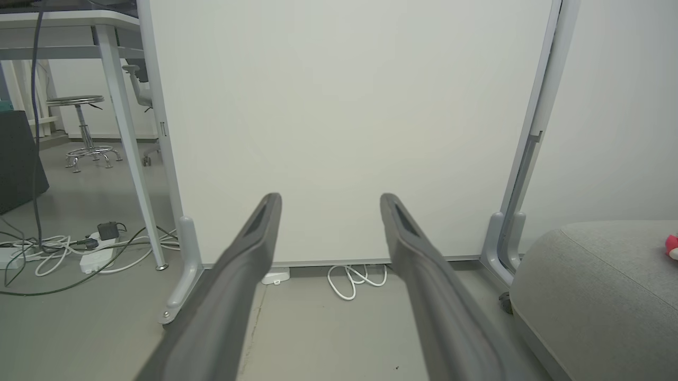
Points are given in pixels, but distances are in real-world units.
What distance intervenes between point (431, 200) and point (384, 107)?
0.320 meters

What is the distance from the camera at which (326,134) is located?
689mm

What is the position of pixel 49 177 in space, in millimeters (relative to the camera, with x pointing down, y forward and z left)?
(-35, 1760, 2096)

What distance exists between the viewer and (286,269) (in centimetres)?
85.9

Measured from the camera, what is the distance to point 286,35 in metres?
0.599

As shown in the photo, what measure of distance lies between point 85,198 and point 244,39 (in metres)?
1.632

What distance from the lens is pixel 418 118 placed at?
0.694m

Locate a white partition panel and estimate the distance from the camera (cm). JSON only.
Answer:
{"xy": [339, 117], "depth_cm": 67.6}

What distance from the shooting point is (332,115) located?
67.3 centimetres

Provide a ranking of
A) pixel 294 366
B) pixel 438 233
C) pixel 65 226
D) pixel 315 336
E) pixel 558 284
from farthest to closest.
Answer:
pixel 65 226, pixel 438 233, pixel 315 336, pixel 294 366, pixel 558 284

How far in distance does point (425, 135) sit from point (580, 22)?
48.2cm

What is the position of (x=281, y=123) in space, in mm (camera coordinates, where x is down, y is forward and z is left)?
(-153, 670, 150)

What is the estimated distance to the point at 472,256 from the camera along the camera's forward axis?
0.883m

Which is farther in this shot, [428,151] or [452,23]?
[428,151]

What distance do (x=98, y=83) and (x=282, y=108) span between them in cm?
329.8

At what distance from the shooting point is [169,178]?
0.698 meters

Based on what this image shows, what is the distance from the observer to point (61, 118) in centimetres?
275.9

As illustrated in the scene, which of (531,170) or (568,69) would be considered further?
(531,170)
